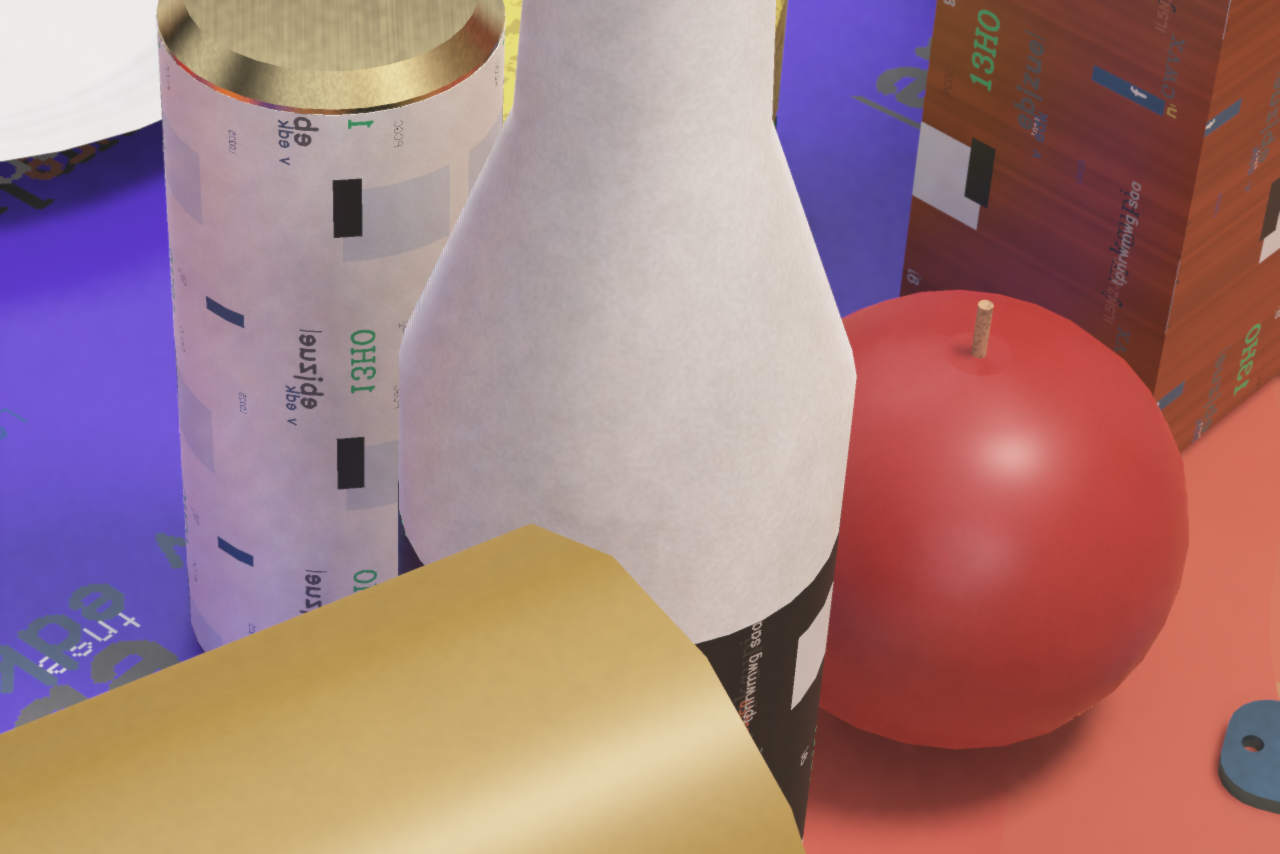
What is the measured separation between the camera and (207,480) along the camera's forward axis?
54.3 cm

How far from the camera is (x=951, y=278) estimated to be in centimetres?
63.2

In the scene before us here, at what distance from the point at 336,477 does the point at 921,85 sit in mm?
239

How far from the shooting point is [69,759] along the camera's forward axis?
8.32 inches

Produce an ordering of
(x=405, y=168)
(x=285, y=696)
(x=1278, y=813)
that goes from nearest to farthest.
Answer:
(x=285, y=696), (x=405, y=168), (x=1278, y=813)

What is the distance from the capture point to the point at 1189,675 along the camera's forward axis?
1.934 feet

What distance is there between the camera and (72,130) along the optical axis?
665mm

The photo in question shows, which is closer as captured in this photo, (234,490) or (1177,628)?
(234,490)

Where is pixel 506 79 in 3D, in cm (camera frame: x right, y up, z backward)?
(-2.6, 6.8, -64.7)

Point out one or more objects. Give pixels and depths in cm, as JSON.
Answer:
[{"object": "can", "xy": [307, 274], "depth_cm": 50.3}]

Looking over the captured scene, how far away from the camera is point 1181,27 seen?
1.847 ft

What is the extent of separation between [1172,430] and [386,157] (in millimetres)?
197

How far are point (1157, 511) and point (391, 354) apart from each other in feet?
0.421

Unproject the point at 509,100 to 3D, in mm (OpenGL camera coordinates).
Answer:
(-25, 64, -642)

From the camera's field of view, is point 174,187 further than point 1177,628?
No

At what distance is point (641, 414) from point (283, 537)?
14.9 cm

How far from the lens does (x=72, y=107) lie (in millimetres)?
688

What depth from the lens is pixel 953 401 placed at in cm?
53.2
